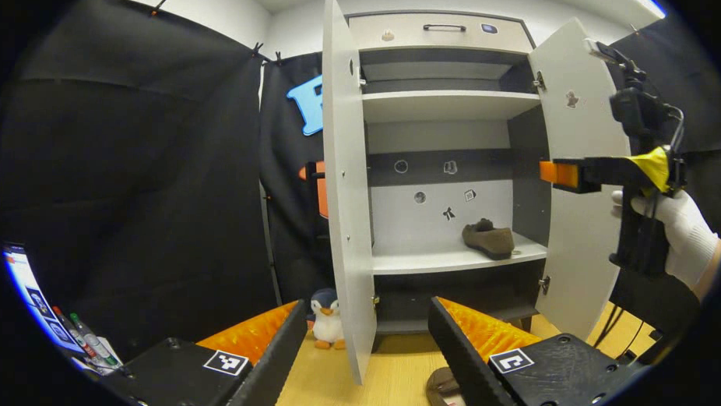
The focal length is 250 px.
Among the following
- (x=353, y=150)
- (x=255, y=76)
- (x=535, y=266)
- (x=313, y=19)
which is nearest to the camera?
(x=353, y=150)

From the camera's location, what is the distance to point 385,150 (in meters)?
0.78

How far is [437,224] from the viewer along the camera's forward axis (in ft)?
2.60

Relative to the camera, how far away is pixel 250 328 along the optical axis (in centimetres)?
10.6

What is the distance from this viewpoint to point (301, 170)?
1029mm

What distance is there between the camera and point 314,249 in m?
1.08

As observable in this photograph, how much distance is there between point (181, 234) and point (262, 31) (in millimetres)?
1545

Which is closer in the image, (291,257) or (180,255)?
(180,255)

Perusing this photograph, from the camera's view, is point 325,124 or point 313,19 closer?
point 325,124

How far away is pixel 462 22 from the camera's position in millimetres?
441

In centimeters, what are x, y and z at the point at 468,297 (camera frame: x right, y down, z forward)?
(31.2, 32.0, 63.7)

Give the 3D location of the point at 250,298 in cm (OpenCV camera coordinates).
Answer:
(-47.2, 46.0, 91.8)

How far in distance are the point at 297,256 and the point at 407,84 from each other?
3.013ft

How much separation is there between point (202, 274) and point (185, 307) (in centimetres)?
15.6

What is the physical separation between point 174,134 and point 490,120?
1.05m

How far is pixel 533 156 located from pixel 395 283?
2.069 ft

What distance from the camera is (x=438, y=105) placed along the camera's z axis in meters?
0.58

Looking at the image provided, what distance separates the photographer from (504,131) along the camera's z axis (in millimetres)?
715

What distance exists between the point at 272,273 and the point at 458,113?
1.08 metres

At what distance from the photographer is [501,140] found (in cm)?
72.2

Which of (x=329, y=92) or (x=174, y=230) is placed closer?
(x=329, y=92)

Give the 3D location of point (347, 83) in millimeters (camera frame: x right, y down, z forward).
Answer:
(-24, -220, 364)

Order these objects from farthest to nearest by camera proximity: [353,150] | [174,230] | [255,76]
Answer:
[255,76] > [174,230] > [353,150]
